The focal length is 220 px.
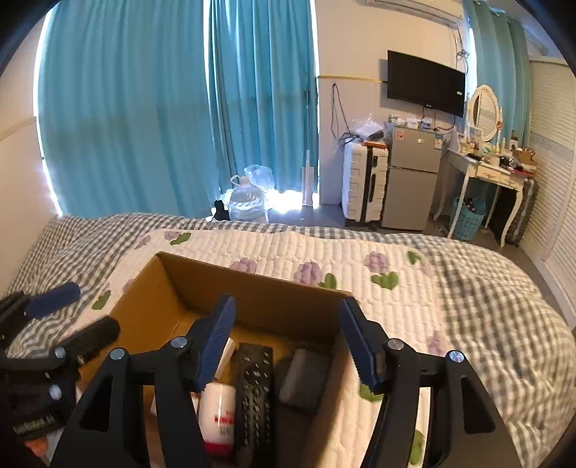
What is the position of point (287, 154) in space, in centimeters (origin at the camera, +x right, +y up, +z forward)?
(-0.3, 79.8, 193.1)

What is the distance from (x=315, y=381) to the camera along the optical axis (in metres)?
0.188

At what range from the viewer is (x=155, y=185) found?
1.175 m

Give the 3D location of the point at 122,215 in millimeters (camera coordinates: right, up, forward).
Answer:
(-439, 71, 467)

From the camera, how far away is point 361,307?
0.899ft

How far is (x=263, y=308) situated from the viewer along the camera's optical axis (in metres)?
0.225

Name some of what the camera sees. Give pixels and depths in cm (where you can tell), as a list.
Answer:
- white suitcase (364, 187): 147.6 cm
- black remote (254, 389): 19.2 cm
- box (259, 292): 20.7 cm
- dressing table (493, 173)
- white-and-red bottle (218, 407): 15.9 cm
- small fridge (414, 180): 138.0 cm

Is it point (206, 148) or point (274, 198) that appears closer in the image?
point (206, 148)

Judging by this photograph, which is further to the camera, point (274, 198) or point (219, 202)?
point (274, 198)

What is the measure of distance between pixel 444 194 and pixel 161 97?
232.8cm

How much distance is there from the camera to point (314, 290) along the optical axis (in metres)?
0.184

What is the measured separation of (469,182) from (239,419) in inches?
84.57

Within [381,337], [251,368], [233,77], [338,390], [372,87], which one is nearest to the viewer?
[381,337]

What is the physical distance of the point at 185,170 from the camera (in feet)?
4.799

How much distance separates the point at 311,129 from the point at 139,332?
1.944m

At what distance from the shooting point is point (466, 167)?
1165 mm

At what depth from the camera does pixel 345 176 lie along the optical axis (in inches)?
63.88

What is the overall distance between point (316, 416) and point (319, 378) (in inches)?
1.60
